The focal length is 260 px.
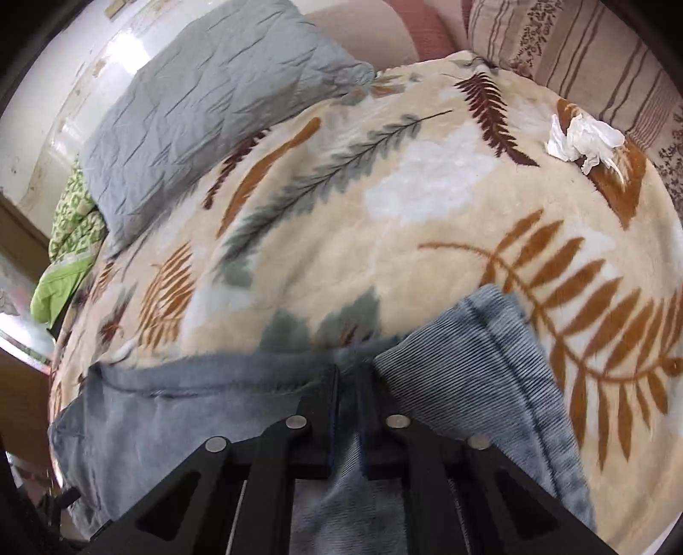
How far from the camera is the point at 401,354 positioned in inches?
4.59

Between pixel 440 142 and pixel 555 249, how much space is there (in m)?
0.140

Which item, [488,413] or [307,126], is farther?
[307,126]

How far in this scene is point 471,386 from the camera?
0.096 metres

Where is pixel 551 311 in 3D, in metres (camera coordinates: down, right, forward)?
(0.005, 0.102, 0.101)

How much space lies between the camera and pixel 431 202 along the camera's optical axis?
0.161 m

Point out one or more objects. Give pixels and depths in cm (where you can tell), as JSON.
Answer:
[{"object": "striped cushion", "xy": [576, 64]}, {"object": "crumpled white tissue", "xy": [580, 137]}, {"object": "pants", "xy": [469, 363], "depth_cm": 10.0}, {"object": "grey quilted pillow", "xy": [205, 111], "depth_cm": 29.2}, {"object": "blanket", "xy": [384, 239], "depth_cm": 16.2}]

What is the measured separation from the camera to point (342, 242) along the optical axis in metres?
0.175

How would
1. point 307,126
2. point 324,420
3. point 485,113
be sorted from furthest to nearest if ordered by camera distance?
point 307,126 → point 485,113 → point 324,420

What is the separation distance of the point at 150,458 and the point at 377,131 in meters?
0.359

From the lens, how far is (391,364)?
4.57 inches

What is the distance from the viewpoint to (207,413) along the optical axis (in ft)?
0.430

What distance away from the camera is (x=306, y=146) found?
0.239 meters

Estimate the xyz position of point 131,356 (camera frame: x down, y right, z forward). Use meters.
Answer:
(0.060, -0.234, 0.210)

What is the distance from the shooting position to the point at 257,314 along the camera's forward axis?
0.152 m

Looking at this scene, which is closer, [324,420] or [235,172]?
[324,420]

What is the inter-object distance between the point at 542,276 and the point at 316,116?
0.292m

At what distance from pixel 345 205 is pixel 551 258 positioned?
15.0cm
